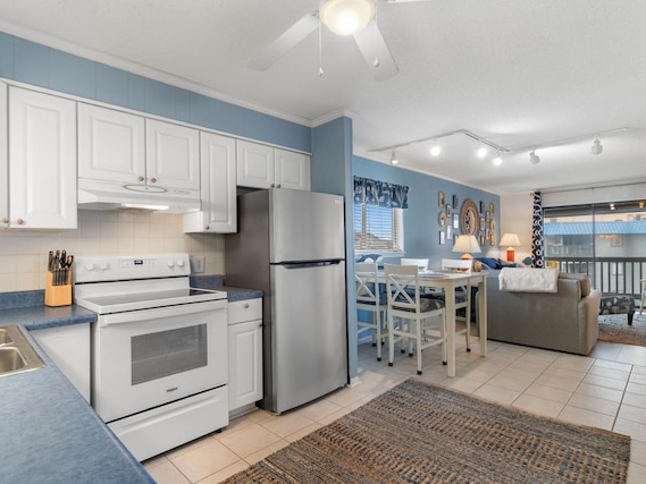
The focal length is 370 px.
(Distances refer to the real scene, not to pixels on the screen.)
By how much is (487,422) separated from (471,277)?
146 cm

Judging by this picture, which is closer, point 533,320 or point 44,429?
point 44,429

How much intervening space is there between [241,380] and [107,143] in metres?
1.73

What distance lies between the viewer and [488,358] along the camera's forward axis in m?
3.78

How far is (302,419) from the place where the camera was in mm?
2521

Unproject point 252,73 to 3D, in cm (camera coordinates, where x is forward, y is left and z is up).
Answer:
(245, 47, 113)

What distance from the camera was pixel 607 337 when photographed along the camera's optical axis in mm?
4564

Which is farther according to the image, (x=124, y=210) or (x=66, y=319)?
(x=124, y=210)

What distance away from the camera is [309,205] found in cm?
278

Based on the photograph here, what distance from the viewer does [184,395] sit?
7.07 feet

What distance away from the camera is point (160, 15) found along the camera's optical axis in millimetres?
1855

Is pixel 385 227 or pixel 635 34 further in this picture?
pixel 385 227

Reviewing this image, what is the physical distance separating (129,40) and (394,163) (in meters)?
3.08

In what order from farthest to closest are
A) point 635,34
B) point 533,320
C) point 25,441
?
point 533,320, point 635,34, point 25,441

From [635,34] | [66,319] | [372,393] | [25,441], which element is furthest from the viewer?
[372,393]

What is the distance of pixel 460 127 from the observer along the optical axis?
3.61 meters

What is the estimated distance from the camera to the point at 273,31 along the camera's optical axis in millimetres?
1996

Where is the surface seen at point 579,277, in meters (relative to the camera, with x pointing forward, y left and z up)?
(3.99, -2.78, -0.38)

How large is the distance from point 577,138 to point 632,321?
3.26 m

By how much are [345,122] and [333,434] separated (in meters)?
2.38

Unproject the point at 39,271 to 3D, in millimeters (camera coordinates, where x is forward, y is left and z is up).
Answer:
(2132, 1658, -173)

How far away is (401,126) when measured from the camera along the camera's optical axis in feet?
11.7

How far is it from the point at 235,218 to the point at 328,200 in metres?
0.74
